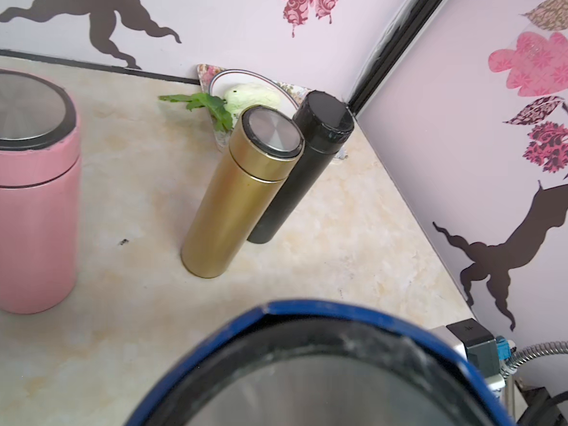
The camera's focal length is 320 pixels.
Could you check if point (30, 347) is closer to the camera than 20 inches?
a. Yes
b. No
a. Yes
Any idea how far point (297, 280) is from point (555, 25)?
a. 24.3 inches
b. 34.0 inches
a. 24.3 inches
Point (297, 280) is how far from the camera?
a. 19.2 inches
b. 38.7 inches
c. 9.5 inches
a. 19.2 inches
